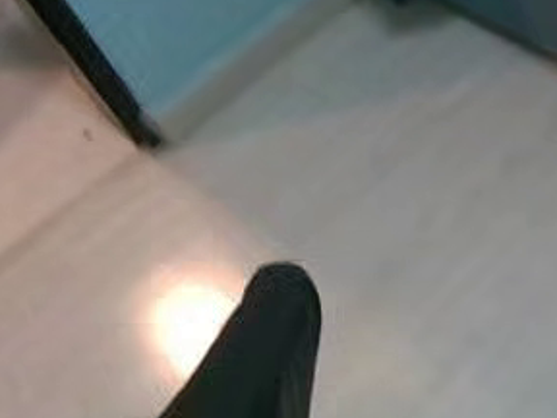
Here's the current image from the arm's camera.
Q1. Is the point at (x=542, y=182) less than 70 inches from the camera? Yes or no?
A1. yes

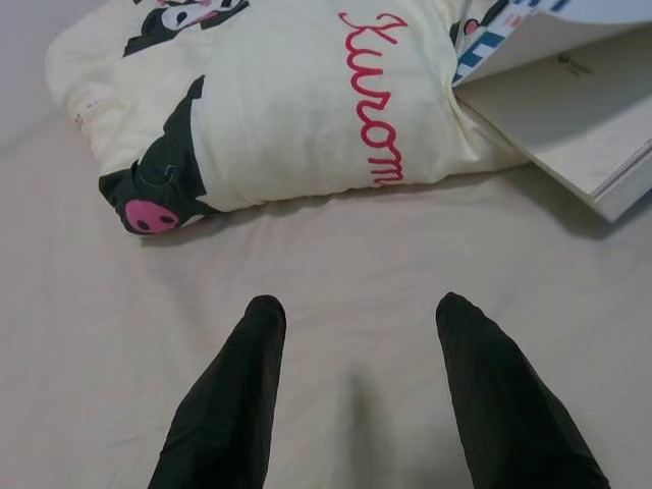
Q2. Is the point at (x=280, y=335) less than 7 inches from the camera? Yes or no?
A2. yes

